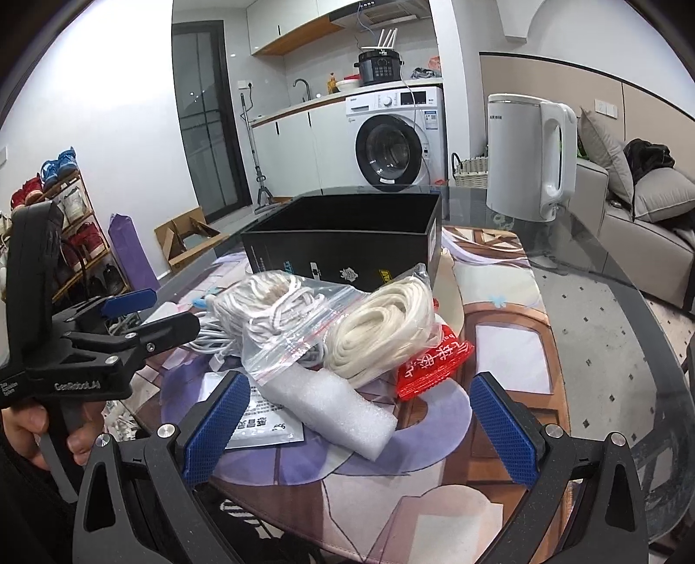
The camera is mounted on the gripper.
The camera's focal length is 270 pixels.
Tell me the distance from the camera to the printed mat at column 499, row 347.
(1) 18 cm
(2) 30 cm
(1) 18 cm
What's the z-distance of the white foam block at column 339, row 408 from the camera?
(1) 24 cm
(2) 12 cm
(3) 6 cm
(2) 12 cm
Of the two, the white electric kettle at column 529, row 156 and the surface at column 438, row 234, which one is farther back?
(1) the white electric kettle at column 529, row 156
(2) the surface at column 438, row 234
(1) the white electric kettle at column 529, row 156
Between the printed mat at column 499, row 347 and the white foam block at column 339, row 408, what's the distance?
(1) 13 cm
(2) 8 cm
(1) 13 cm
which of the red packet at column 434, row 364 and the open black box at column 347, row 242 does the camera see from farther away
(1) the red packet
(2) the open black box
(2) the open black box
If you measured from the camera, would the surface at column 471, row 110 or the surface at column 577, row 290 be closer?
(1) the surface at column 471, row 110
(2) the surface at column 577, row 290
(2) the surface at column 577, row 290
